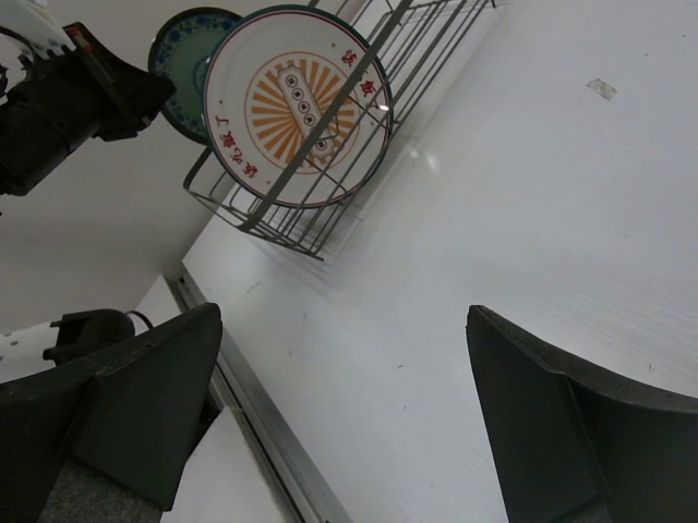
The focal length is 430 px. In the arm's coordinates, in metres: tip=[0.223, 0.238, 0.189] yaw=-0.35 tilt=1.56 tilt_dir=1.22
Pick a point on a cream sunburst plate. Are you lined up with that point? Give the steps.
Cream sunburst plate: pixel (297, 102)
Where the gripper would land if it went straight down: (536, 434)
Gap right in the picture ≈ -0.117 m
Gap up in the picture ≈ 0.326 m
Picture right, in the arm's axes = (cos(yaw), sin(yaw)) = (cos(-0.35), sin(-0.35)) = (0.939, -0.343)
Picture up, in the arm's axes = (-sin(yaw), cos(yaw)) = (0.343, 0.939)
Move = gap right * picture right + gap up * picture up = -0.117 * (0.939, -0.343) + 0.326 * (0.343, 0.939) = (0.002, 0.346) m
Target = tip + move = (0.223, 0.238) + (0.002, 0.346) = (0.225, 0.584) m
Distance to move = sqrt(0.002^2 + 0.346^2) = 0.346 m
Lined up (within 0.02 m)? 0.346 >= 0.02, so no
